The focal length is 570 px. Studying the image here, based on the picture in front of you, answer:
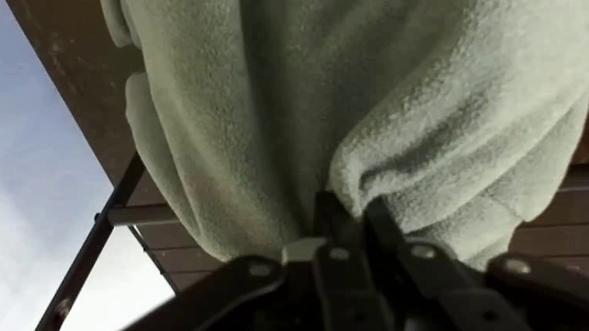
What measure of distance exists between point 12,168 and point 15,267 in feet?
0.487

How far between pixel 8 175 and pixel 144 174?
44.1cm

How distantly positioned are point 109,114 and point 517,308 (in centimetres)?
49.1

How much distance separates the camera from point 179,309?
0.106m

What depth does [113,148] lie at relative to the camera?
581 mm

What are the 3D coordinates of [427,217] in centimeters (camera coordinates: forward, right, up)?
(16.0, 3.6, -1.4)

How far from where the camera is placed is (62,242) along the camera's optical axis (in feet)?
2.918

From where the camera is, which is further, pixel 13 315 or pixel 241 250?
pixel 13 315

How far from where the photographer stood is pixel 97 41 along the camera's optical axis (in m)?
0.489

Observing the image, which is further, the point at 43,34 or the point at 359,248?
the point at 43,34

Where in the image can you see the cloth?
[370, 31]

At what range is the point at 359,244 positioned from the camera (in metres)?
0.138

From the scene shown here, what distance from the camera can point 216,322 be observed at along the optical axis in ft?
0.337

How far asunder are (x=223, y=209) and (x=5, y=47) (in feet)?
2.358

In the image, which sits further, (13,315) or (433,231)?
(13,315)

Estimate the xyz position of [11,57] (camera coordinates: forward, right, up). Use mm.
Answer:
(761, -392, 149)

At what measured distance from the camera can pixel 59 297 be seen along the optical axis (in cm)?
36.5

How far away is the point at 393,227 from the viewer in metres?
0.145
